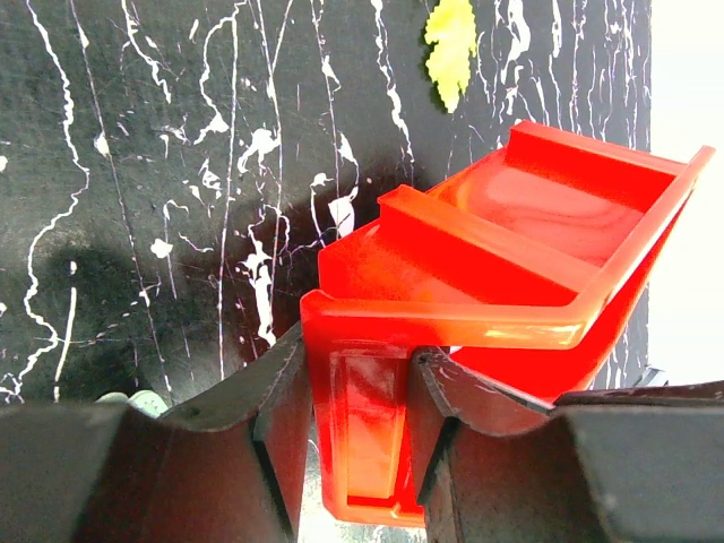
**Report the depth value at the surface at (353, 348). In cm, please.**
11.3 cm.

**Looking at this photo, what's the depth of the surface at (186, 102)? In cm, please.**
15.1 cm.

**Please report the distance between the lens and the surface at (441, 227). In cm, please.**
13.3 cm.

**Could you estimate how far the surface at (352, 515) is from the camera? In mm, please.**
174 mm.

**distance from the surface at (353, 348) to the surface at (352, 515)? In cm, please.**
9.8 cm.

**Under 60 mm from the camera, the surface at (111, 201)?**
No.

